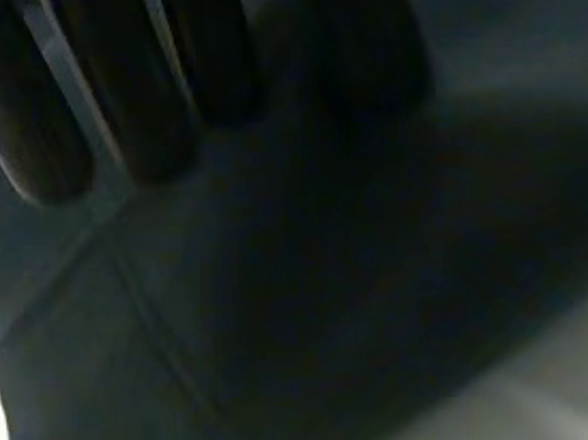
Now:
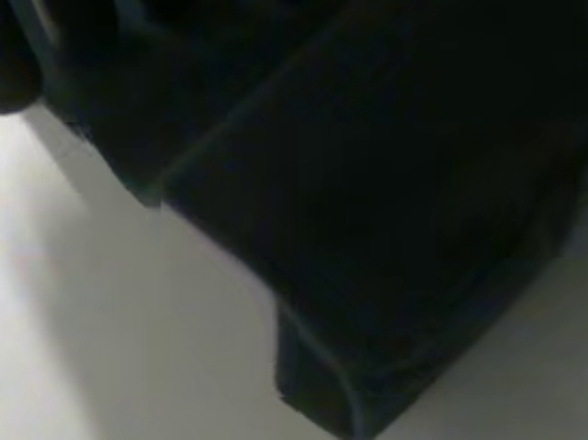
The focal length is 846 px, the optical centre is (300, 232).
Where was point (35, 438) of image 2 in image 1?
out of view
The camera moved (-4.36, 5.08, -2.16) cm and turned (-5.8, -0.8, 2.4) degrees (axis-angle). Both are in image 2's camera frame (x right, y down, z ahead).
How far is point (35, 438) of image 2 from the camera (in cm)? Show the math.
In image 1: out of view, so can't triangulate
Depth by eye ≈ 15.1 cm
